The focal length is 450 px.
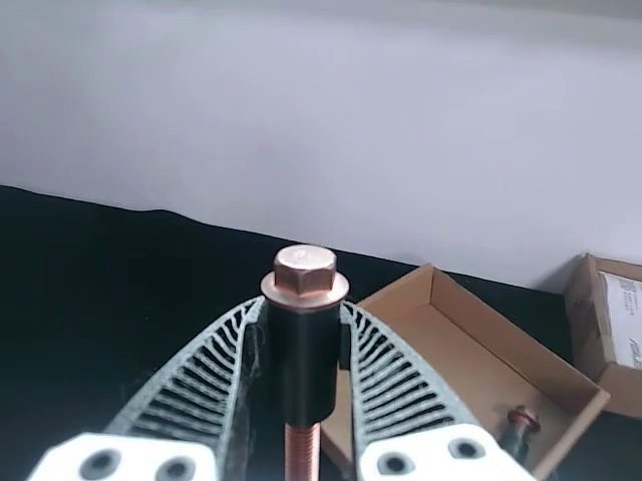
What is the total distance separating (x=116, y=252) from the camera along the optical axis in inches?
18.43

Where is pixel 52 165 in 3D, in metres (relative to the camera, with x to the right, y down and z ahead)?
(-0.285, -0.074, 0.496)

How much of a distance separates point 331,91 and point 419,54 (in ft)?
0.239

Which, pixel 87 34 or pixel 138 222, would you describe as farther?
pixel 138 222

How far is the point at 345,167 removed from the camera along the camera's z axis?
0.403m

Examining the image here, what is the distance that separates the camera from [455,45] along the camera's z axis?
31.6cm

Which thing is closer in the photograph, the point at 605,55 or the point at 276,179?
the point at 605,55

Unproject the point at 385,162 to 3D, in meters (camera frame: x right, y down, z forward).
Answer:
(0.060, -0.061, 0.388)

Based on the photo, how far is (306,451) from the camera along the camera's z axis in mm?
139

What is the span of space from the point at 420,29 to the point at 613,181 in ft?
0.611

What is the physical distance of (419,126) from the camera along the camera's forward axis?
1.180 ft

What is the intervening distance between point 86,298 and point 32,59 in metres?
0.224

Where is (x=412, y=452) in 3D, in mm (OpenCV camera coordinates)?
(16, 35, 74)

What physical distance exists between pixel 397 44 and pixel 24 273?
0.395 metres

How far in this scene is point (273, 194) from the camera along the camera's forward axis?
17.49 inches

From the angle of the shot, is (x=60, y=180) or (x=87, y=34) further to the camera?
(x=60, y=180)

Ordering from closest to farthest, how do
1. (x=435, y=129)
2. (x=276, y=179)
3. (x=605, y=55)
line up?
(x=605, y=55)
(x=435, y=129)
(x=276, y=179)

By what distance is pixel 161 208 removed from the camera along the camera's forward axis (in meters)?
0.496

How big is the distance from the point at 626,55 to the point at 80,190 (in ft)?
1.691

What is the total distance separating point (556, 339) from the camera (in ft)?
1.243

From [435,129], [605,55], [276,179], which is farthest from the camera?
[276,179]

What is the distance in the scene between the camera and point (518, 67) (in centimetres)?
31.4

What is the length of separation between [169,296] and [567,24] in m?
0.376
